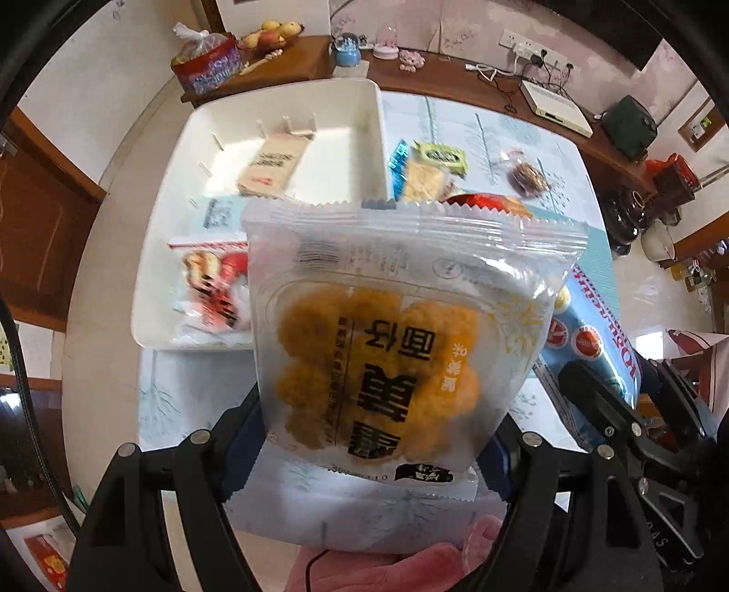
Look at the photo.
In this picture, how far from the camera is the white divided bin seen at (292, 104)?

11.4 inches

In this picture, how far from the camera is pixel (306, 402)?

3.2 inches

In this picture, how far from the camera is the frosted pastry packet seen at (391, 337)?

2.7 inches

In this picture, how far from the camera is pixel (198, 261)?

8.6 inches

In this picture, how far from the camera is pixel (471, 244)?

2.3 inches

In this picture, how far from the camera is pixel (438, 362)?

2.7 inches

